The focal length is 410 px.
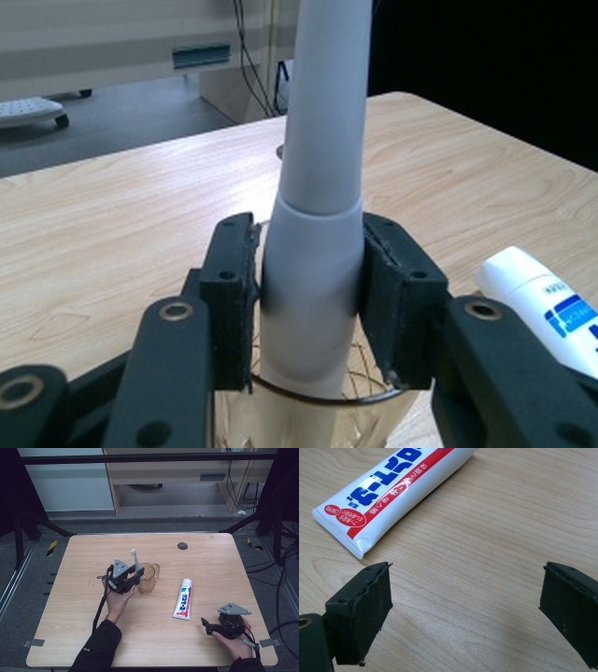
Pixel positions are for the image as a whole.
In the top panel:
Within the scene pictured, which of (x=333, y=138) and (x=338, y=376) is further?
(x=338, y=376)

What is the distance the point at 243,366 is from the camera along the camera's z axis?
7.7 centimetres

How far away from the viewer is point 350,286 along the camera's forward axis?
0.09m

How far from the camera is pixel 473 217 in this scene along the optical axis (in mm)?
351

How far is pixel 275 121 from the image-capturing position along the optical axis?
458 millimetres

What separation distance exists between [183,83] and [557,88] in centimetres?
163.7

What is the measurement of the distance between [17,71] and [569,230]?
4.079ft

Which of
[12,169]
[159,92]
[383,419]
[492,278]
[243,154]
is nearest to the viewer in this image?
[383,419]

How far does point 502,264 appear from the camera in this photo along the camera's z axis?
0.25m

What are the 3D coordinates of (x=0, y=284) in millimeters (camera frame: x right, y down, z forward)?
(-185, 38, 233)

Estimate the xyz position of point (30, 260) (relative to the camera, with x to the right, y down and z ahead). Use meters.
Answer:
(-0.178, 0.024, 0.252)

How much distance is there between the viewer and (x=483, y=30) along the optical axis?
1.04m

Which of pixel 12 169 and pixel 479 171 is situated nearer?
pixel 479 171

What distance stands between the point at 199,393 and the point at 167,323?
1.7 cm

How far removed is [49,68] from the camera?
105.3cm

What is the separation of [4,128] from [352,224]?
172.3 centimetres

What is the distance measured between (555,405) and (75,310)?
241 mm

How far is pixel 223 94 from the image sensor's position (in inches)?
68.81

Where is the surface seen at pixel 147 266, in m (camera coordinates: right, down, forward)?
(-0.102, 0.028, 0.261)

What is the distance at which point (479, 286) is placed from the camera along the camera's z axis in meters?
0.27

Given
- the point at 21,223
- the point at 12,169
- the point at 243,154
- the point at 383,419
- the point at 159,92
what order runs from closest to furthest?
the point at 383,419 < the point at 21,223 < the point at 243,154 < the point at 12,169 < the point at 159,92

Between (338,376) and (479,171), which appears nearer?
(338,376)

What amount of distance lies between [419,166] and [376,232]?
33.6 cm
